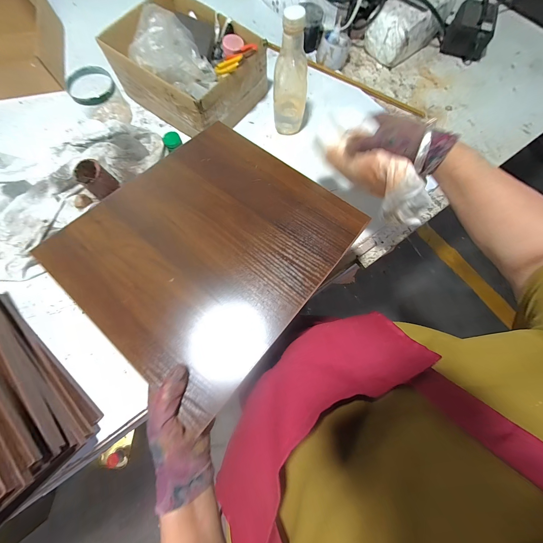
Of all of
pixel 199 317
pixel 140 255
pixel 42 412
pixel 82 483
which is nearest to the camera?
pixel 199 317

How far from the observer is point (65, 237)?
34.0cm

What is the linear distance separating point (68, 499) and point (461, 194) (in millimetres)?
2109

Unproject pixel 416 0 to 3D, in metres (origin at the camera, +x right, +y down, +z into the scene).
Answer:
(0.413, -0.767, 0.660)

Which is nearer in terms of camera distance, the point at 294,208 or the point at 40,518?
the point at 294,208

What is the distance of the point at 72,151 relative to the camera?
0.565 m

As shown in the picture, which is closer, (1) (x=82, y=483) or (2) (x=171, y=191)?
(2) (x=171, y=191)

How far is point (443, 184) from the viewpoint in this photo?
33.7 cm

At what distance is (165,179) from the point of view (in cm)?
38.3

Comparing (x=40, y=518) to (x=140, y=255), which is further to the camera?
(x=40, y=518)

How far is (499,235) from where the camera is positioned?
0.300m

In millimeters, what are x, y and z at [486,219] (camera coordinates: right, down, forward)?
(282, -68, 305)

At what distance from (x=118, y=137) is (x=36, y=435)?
609 mm

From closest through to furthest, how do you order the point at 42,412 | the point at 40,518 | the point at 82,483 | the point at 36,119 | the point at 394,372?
the point at 394,372, the point at 42,412, the point at 36,119, the point at 40,518, the point at 82,483

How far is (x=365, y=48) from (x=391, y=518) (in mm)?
1069

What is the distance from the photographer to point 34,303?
49.9 cm

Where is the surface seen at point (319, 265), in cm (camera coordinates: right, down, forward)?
(6.9, -0.9, 33.6)

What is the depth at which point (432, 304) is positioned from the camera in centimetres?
136.3

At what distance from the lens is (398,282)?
4.840ft

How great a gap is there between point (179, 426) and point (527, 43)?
1323mm

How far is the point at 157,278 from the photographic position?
1.048 feet

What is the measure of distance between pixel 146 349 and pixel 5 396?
0.251m

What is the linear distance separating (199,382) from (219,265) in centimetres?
15.0
